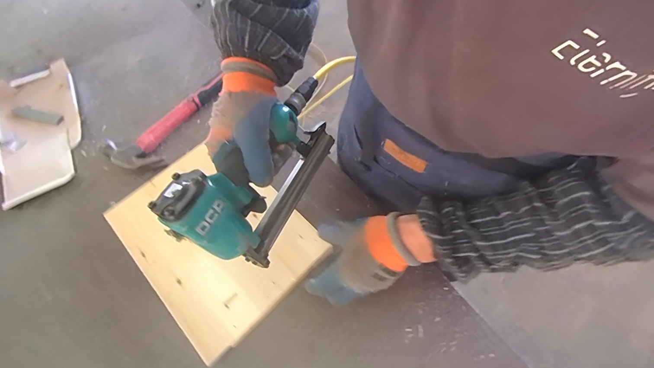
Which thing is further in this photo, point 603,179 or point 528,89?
point 603,179

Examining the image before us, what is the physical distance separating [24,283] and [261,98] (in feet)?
1.55

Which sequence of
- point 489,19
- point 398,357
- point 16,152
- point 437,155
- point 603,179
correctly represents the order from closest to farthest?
point 489,19, point 603,179, point 437,155, point 398,357, point 16,152

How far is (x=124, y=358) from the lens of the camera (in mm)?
430

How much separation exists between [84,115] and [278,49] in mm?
522

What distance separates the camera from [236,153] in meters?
0.35

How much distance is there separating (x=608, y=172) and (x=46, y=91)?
37.23 inches

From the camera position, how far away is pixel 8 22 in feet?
2.56

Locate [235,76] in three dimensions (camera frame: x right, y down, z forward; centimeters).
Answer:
(-10.3, -12.1, 34.8)

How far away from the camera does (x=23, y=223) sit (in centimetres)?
52.6

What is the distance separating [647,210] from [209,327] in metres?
0.49

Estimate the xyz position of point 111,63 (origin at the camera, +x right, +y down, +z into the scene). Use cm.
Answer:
(-49.1, -27.5, 70.6)

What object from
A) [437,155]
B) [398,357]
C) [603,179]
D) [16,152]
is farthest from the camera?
[16,152]

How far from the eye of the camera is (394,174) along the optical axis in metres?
0.45

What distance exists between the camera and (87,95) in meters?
0.66

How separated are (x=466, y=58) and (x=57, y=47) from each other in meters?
0.92

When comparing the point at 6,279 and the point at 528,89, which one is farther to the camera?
the point at 6,279

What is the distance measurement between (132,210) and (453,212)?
49.0 cm

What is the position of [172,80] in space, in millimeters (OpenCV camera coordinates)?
(-343, -230, 686)

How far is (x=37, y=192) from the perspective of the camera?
0.54 m

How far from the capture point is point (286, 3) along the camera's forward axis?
1.218 ft

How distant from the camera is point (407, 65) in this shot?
0.923 ft

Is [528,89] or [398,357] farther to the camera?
[398,357]
